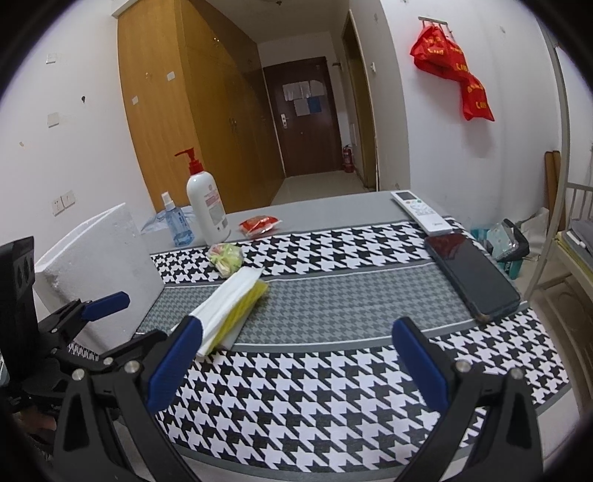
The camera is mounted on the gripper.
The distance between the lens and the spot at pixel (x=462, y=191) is 1.14 m.
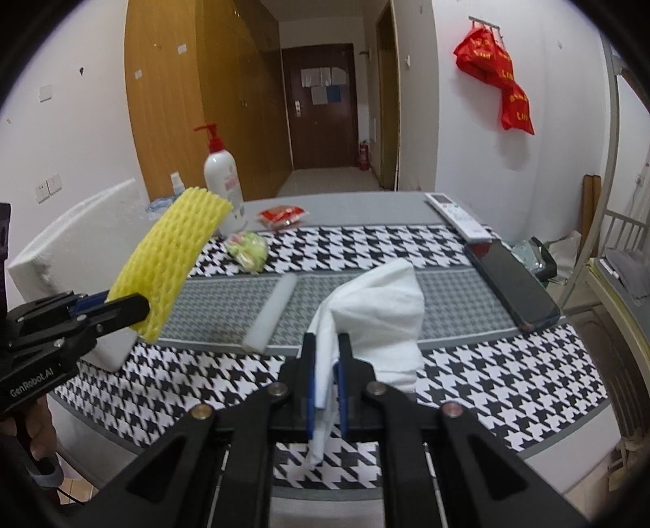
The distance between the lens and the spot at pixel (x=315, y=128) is 3.30 m.
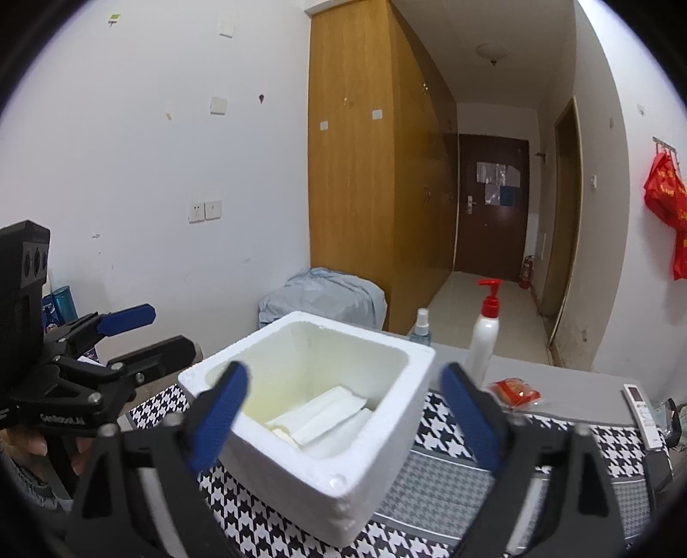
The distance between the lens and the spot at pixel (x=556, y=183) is 1.86 m.
